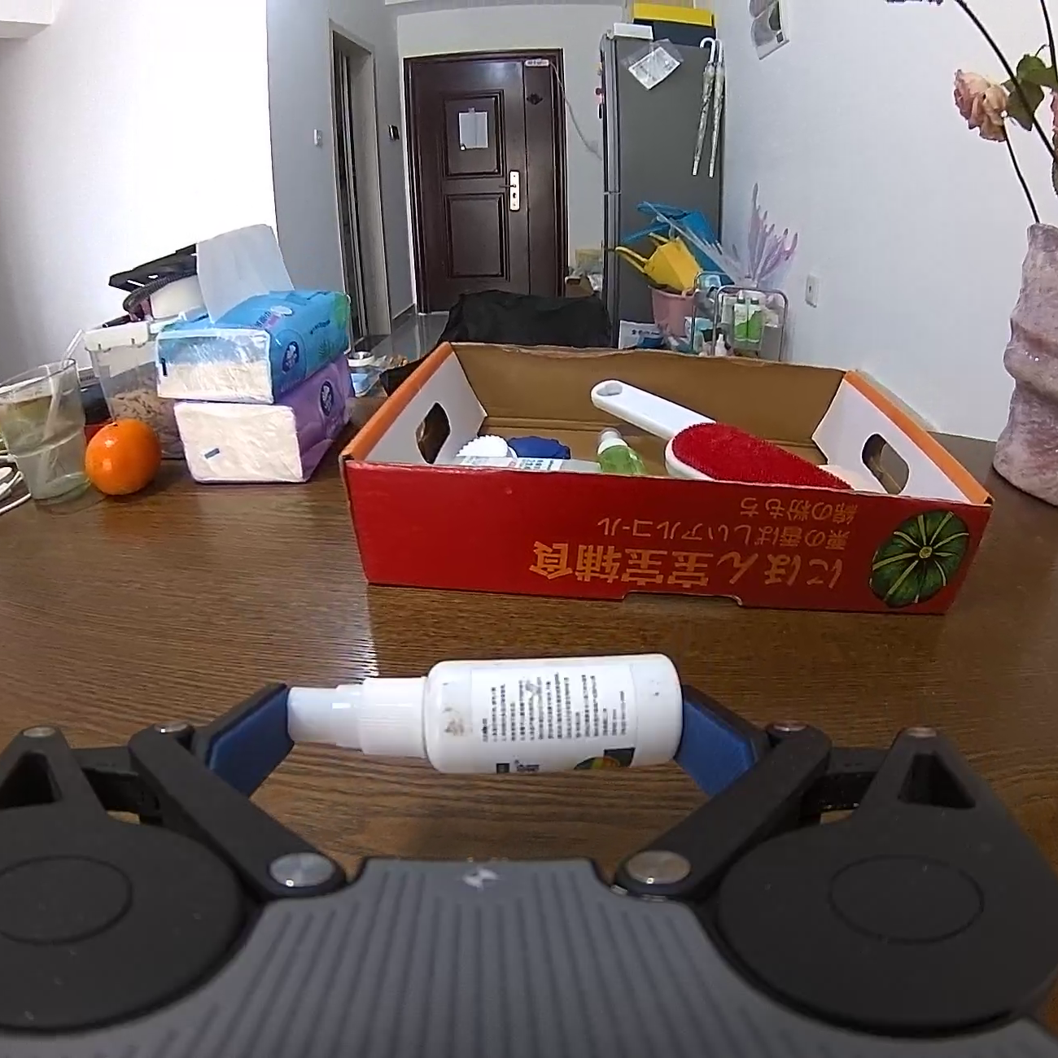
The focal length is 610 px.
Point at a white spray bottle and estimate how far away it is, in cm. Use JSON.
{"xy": [527, 714], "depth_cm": 13.1}
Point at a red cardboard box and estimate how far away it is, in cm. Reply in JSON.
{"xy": [666, 554], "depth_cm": 27.3}
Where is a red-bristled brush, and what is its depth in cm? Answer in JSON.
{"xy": [747, 456], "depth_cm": 31.6}
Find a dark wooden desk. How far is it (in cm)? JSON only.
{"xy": [104, 603], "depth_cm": 30.5}
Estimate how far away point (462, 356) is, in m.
0.465
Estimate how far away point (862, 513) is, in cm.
24.2
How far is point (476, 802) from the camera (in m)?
0.202
